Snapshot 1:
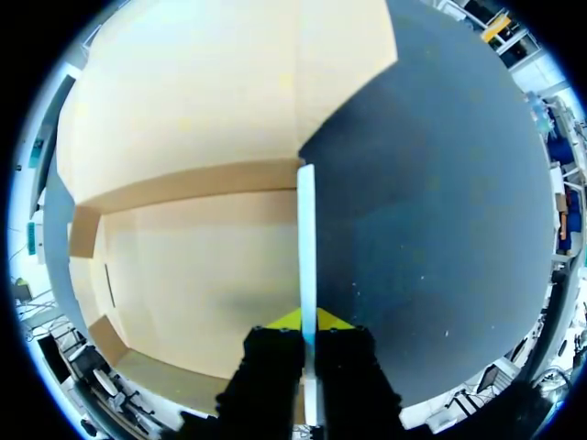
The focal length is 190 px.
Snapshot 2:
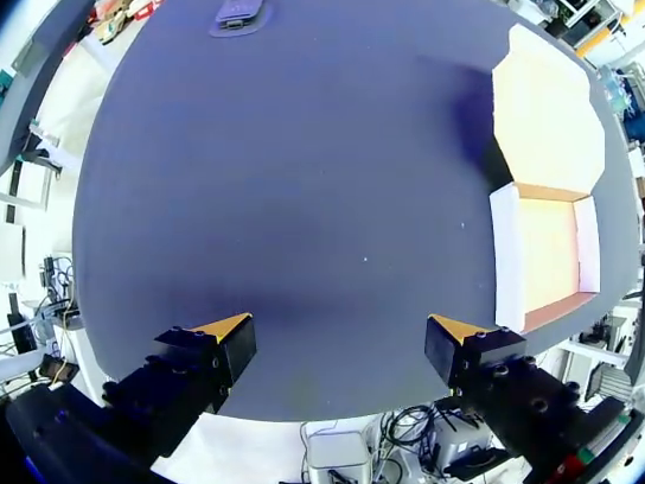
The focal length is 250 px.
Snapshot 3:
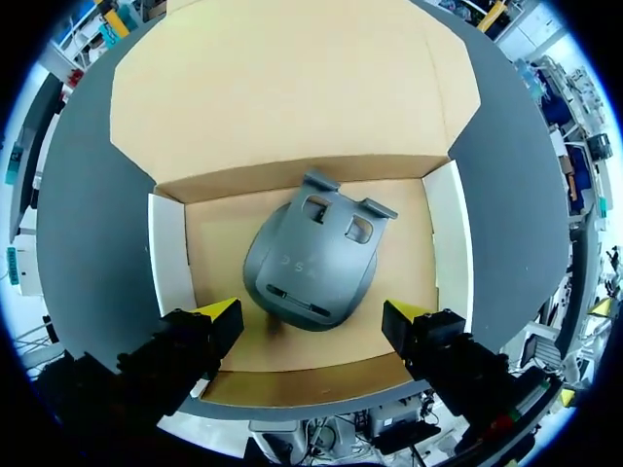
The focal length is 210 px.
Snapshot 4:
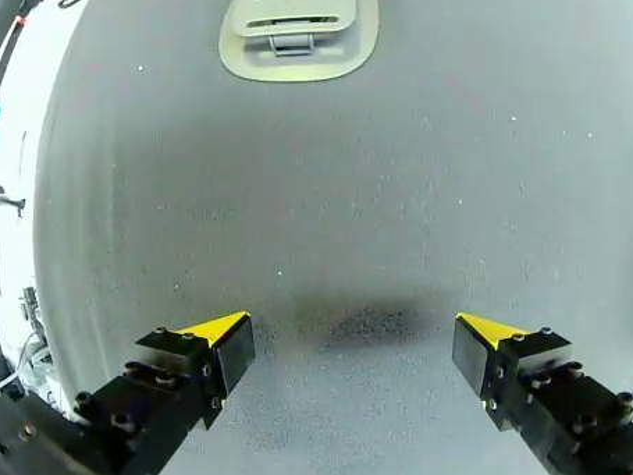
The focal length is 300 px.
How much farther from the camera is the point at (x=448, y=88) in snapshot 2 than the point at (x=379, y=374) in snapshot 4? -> 9.9 centimeters
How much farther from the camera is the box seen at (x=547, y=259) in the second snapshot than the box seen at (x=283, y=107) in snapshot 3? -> 12.6 centimeters
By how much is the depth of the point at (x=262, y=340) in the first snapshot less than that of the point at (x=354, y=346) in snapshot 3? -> 6.4 centimeters
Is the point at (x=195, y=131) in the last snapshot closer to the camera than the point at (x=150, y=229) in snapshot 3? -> no
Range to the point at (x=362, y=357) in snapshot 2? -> roughly 20.5 centimeters
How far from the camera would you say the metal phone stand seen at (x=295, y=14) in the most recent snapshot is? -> roughly 10.3 centimeters
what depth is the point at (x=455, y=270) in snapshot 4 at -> roughly 12.0 centimeters
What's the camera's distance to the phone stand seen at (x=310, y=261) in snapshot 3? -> roughly 11.5 centimeters
